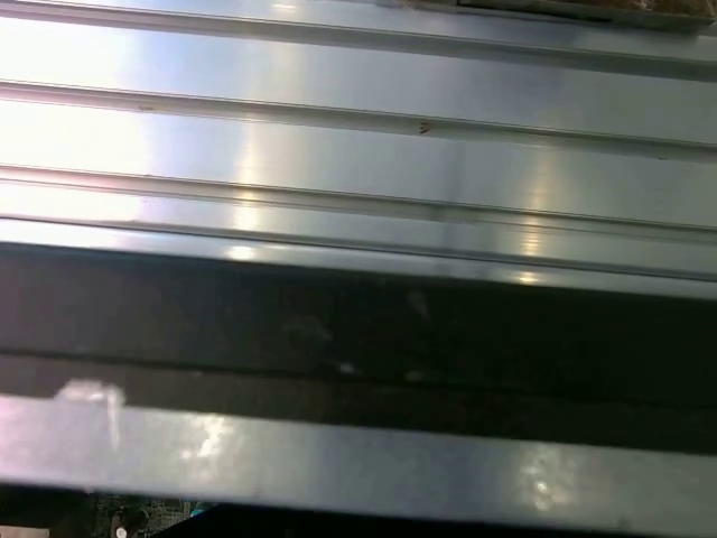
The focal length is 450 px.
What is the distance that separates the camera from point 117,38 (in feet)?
0.687

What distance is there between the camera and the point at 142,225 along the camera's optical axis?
0.210 metres

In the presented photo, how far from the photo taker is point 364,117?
0.212 meters

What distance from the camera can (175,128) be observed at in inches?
8.26

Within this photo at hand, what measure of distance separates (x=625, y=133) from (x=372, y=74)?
0.410 feet

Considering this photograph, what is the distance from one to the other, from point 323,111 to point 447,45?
0.068 meters

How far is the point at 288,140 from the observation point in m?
0.211

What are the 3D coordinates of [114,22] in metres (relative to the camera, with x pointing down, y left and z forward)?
(-0.120, 0.115, 0.210)

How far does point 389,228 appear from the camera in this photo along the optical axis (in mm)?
213

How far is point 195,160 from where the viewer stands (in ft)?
0.689

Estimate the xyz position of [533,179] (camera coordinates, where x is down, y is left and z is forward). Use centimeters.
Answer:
(-4.5, -8.5, 21.2)

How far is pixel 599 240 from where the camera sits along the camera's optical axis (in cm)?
21.3

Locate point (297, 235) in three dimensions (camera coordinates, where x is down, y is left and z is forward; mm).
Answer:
(-18, 28, 212)

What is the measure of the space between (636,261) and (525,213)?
59 mm

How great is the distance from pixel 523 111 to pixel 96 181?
206mm

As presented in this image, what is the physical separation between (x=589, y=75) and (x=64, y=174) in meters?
0.256

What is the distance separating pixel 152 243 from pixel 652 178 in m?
0.241

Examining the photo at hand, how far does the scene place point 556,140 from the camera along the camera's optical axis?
212 millimetres
